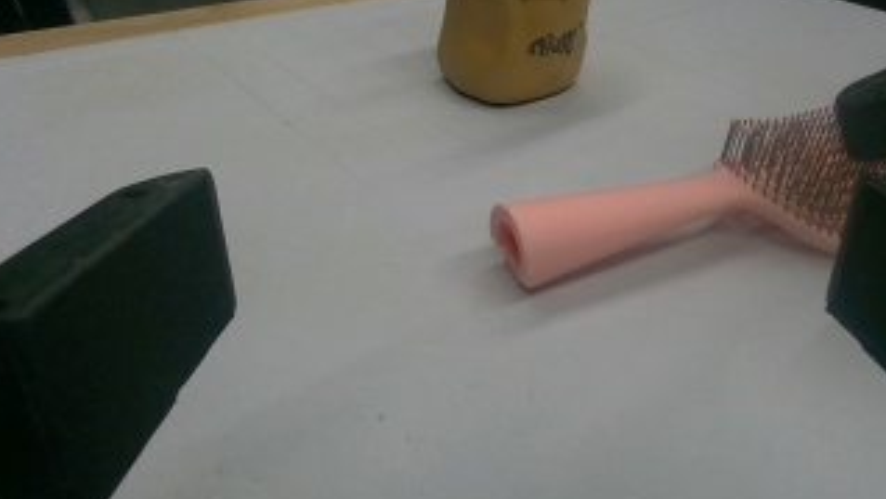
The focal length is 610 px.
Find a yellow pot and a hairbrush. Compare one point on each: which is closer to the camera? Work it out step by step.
Yellow pot: pixel (511, 45), depth ≈ 30.9 cm
Hairbrush: pixel (781, 179), depth ≈ 23.0 cm
Compare the depths: 23.0 < 30.9
Closer to the camera: hairbrush
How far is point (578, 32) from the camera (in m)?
0.329
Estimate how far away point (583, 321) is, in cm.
20.4
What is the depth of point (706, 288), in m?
0.223
